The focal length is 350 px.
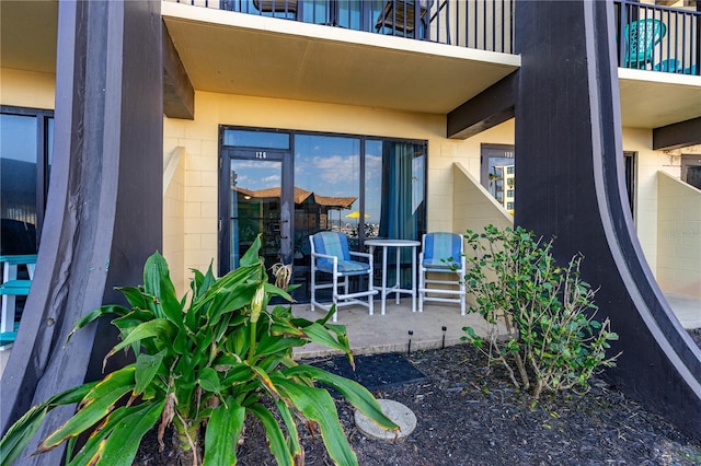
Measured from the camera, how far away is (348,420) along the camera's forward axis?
6.03ft

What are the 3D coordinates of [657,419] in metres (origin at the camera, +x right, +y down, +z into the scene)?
(1.75, 1.06, 1.96)

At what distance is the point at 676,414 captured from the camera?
191cm

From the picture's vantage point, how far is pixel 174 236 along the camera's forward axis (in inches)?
133

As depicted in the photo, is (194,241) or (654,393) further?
(194,241)

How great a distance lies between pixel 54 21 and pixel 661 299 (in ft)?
14.4

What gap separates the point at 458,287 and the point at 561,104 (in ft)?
8.06

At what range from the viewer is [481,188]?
422 centimetres

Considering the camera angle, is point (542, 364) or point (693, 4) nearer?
point (542, 364)

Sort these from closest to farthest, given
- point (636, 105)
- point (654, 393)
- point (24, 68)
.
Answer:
point (654, 393) → point (24, 68) → point (636, 105)

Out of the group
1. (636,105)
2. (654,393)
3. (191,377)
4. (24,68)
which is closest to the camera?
(191,377)

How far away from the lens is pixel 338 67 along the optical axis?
128 inches

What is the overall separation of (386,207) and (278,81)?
6.58ft

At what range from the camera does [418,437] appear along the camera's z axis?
173 cm

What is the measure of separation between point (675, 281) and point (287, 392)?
6.04 metres

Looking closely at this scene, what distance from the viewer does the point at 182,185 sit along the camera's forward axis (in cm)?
370

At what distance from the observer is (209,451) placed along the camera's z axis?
3.34 ft

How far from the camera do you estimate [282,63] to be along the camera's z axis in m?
3.18

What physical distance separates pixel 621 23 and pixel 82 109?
501cm

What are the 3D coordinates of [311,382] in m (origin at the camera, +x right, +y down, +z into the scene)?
(-0.17, 0.65, 1.51)

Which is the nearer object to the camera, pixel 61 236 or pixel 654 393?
pixel 61 236

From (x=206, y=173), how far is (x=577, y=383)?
380cm

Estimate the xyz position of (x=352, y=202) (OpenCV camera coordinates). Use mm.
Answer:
(21, -385, 4426)
